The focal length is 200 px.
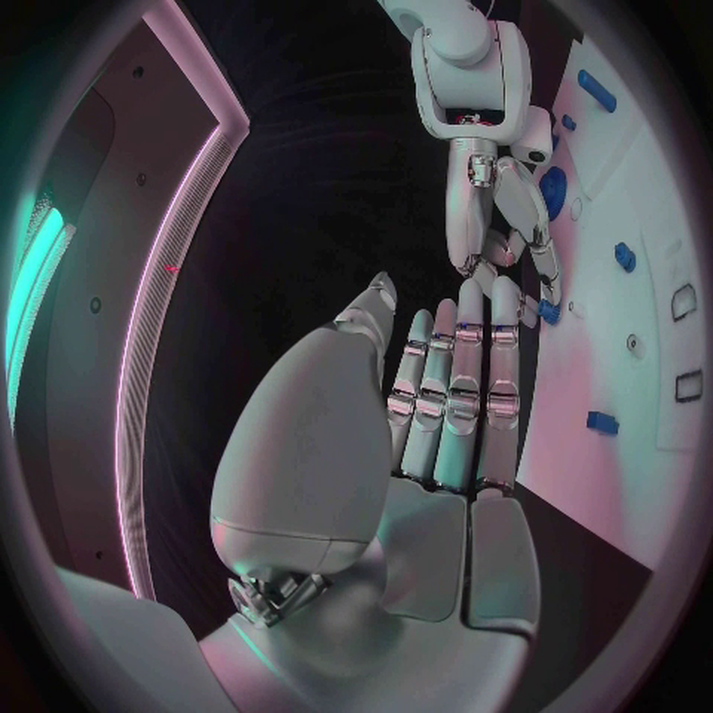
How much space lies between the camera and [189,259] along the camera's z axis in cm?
90.9

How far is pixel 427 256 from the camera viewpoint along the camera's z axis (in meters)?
0.587

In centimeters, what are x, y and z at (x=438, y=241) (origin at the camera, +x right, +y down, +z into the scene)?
(25.5, -29.9, 58.5)

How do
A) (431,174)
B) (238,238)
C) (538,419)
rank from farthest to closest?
1. (238,238)
2. (431,174)
3. (538,419)

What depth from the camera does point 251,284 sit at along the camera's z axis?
0.733m

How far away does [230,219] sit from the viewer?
84.3 cm

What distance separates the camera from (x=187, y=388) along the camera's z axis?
0.773 metres

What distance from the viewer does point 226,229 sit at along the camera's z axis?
83.8 cm

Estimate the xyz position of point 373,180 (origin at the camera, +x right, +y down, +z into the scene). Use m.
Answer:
(0.053, -0.546, 0.670)

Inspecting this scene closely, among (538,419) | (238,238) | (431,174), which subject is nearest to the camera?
(538,419)

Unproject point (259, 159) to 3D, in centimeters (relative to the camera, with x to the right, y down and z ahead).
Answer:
(-58.3, -91.6, 87.3)

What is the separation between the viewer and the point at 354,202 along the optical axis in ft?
2.207

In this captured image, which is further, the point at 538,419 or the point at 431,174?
the point at 431,174

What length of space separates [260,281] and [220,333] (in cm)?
26.1

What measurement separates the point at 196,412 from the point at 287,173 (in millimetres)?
1000

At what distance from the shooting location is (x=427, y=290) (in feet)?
1.883

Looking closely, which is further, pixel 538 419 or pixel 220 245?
pixel 220 245

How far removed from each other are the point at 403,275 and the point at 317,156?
2.177ft

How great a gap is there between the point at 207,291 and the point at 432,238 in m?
1.012

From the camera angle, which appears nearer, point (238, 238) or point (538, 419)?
point (538, 419)

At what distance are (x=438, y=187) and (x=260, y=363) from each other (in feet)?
2.706

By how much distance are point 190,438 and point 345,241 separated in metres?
0.991

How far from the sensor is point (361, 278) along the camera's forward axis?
62.5 centimetres
